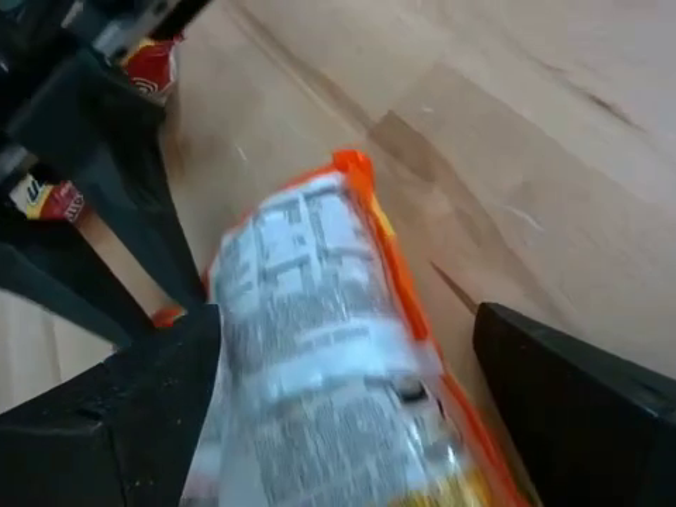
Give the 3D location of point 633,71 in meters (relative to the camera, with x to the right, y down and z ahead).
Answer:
(0.067, -0.041, 0.106)

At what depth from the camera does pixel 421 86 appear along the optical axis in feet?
0.453

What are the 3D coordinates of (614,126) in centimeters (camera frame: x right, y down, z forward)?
(6.2, -2.9, 10.5)

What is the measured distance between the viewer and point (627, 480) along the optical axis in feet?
0.215

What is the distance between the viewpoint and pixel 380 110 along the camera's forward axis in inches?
5.68

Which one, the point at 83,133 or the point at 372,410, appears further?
the point at 83,133

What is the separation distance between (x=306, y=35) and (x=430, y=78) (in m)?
0.063

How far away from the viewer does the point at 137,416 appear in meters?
0.065

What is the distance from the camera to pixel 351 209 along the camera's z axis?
112mm

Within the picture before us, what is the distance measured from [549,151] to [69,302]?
0.145m

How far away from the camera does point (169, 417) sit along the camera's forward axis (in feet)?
0.249

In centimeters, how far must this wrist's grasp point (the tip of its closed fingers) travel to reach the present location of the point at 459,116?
6.6

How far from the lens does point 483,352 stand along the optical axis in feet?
0.344

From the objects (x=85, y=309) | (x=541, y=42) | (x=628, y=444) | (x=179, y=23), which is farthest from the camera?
(x=179, y=23)

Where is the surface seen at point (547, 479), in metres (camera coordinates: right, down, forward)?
(0.038, 0.041, 0.084)

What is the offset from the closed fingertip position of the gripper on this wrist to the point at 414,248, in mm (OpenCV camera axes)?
(15, -20, 16)

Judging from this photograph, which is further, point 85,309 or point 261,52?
point 261,52

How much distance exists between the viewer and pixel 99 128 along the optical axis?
13.6 centimetres

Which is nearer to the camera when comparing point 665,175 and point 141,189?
point 665,175

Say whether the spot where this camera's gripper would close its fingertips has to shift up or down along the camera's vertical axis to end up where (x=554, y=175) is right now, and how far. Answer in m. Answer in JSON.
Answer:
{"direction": "up", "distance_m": 0.037}

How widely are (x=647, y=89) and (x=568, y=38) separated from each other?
0.96 inches

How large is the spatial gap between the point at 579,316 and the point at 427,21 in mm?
99

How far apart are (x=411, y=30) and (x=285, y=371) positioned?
4.46 inches

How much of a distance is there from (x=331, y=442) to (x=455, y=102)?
0.096 meters

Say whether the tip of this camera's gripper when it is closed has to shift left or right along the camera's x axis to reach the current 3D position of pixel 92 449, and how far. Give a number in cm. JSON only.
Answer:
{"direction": "left", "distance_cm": 3.6}

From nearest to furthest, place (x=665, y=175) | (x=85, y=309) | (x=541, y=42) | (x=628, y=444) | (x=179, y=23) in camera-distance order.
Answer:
(x=628, y=444)
(x=665, y=175)
(x=541, y=42)
(x=85, y=309)
(x=179, y=23)

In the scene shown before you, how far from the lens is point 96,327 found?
14.5cm
